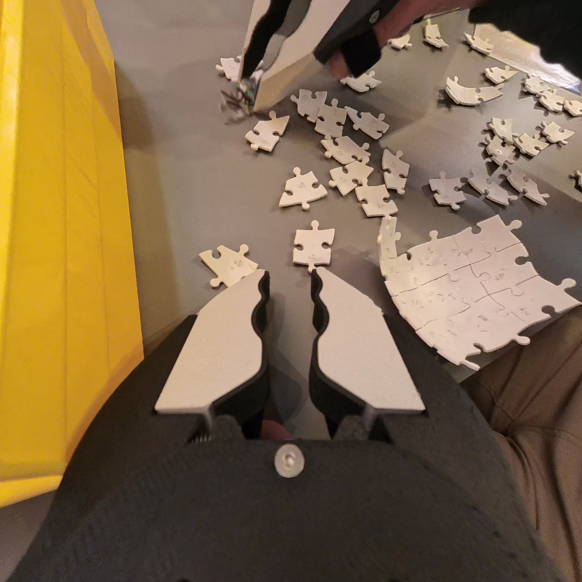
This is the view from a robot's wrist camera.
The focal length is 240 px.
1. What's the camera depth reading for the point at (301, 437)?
Roughly 13.5 cm.
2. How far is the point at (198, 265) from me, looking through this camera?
The camera is 15.6 cm from the point at (198, 265).
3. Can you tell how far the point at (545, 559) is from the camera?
The point at (545, 559) sits about 4.1 cm away.
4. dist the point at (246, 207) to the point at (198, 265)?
Close to 5.5 cm.
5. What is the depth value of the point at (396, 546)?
I'd estimate 3.9 cm.
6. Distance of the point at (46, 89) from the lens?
Roughly 7.2 cm from the viewpoint.
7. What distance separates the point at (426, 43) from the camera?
Depth: 28.2 cm.
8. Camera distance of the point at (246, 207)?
Approximately 17.5 cm.
